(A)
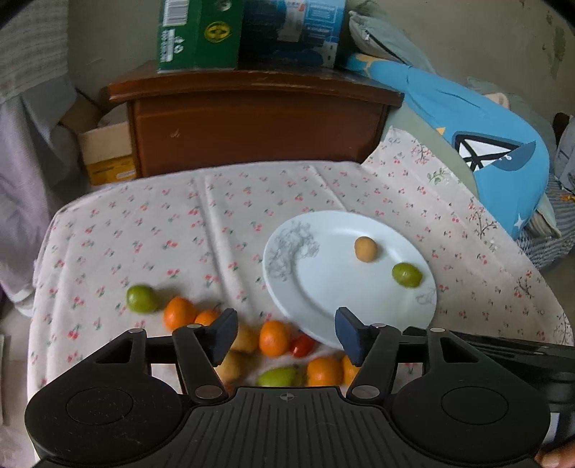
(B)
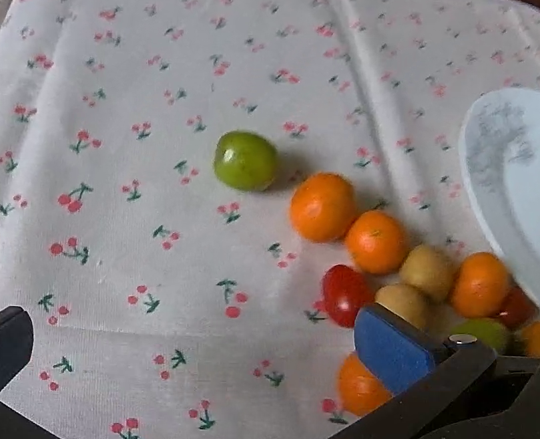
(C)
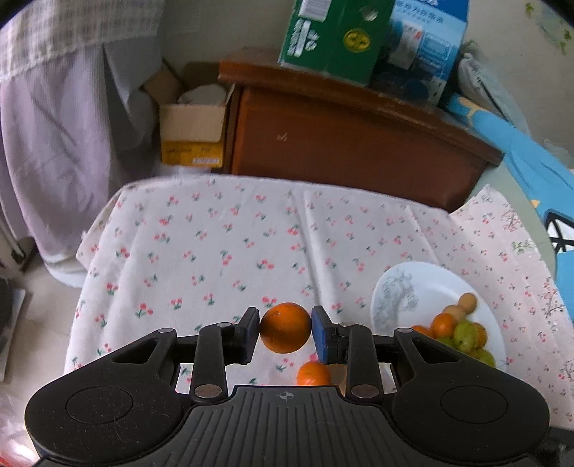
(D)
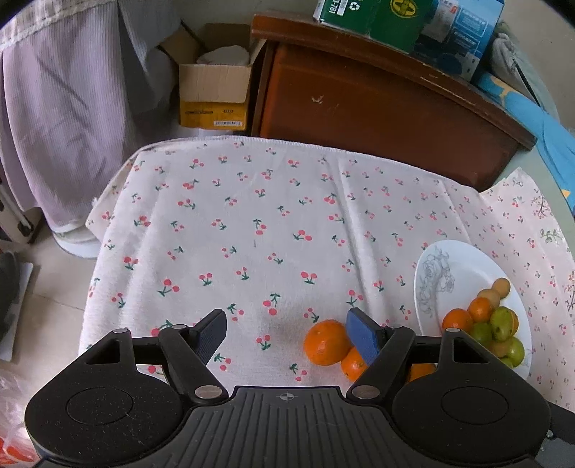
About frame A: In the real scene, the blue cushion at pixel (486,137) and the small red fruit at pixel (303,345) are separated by 36.1cm, point to point.
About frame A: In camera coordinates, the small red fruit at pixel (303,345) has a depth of 21.4cm.
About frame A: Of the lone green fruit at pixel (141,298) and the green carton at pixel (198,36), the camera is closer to the lone green fruit.
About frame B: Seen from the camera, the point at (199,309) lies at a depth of 20.6cm.
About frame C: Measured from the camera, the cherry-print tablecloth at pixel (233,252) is 27.7cm away.
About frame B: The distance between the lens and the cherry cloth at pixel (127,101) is 26.4cm.
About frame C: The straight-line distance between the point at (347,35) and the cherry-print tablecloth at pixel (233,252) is 28.4cm.
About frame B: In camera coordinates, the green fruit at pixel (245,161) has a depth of 22.9cm.
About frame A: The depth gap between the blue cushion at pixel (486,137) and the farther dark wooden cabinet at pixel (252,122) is 10.4cm.
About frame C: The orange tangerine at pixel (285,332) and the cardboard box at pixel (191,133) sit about 42.6cm from each other.
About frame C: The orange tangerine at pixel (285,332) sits 14.3cm from the camera.
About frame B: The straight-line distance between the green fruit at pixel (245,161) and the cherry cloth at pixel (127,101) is 8.6cm.
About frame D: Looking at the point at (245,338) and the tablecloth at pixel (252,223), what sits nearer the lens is the point at (245,338).
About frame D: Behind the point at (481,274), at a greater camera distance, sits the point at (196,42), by 21.3cm.
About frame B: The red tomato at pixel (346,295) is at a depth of 20.8cm.
